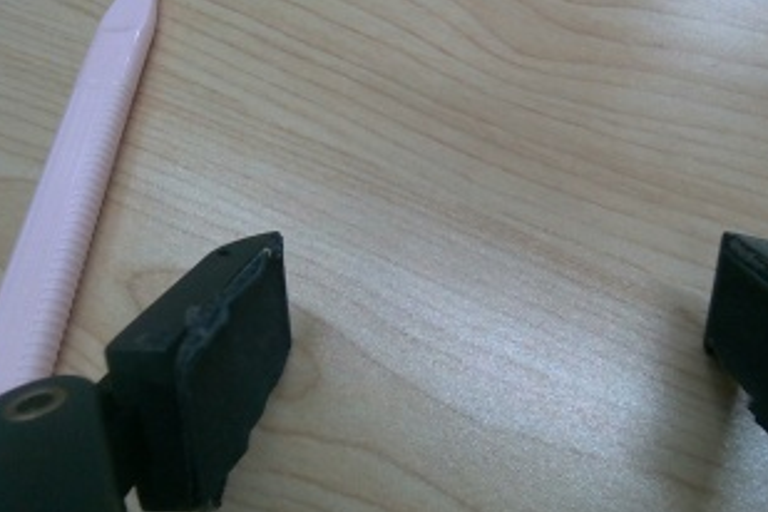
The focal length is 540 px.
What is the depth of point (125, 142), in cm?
12.7
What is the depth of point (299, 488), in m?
0.092
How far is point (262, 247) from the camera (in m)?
0.084
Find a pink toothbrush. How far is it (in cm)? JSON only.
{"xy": [16, 359], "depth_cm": 9.7}
